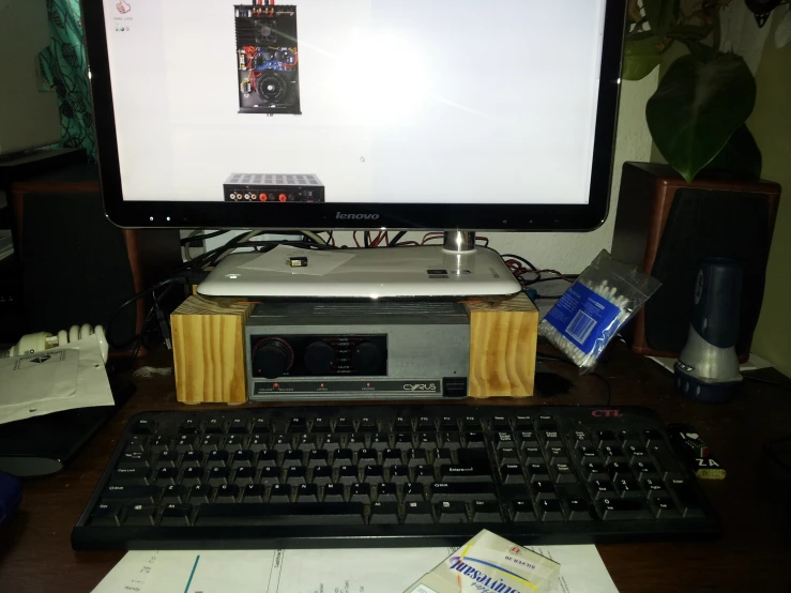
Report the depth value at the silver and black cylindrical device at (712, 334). roughly 0.868 m
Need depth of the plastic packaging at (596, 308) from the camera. roughly 0.927 m
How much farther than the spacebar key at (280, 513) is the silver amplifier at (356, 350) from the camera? roughly 0.149 m
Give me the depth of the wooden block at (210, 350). roughly 0.845 m
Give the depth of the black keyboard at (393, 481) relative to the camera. roughly 0.711 m
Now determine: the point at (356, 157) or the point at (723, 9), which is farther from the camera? the point at (723, 9)
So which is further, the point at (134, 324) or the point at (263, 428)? the point at (134, 324)
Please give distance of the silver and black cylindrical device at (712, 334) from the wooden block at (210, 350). roughly 0.466 m
